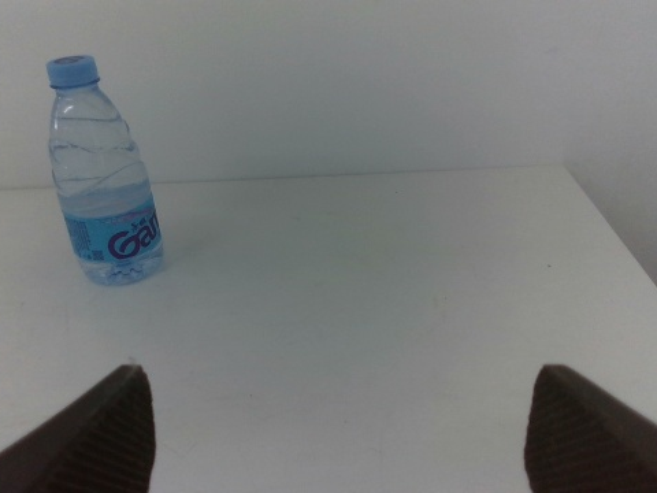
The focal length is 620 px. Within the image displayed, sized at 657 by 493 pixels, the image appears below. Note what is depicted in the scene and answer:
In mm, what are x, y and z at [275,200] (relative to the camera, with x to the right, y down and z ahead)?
(-51, -45, 603)

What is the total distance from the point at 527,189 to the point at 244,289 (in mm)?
303

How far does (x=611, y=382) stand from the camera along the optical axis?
367 millimetres

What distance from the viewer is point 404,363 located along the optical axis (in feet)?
1.278

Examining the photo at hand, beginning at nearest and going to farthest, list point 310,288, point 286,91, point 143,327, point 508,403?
point 508,403, point 143,327, point 310,288, point 286,91

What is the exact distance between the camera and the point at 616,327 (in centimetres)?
41.3

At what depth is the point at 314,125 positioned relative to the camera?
62.3 cm

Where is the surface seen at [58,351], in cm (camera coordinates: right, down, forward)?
(-17.9, 6.9, 40.7)

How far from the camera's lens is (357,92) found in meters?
0.605

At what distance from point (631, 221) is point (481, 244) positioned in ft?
0.836

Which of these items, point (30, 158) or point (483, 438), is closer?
point (483, 438)

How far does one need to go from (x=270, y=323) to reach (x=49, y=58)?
36.7cm

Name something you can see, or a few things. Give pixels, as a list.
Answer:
- water bottle (107, 178)

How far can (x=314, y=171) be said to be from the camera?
2.135 ft

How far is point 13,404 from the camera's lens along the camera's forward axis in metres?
0.364

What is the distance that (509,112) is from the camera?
61.4 cm

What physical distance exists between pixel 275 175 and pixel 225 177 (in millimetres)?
54

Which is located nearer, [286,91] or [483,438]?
[483,438]
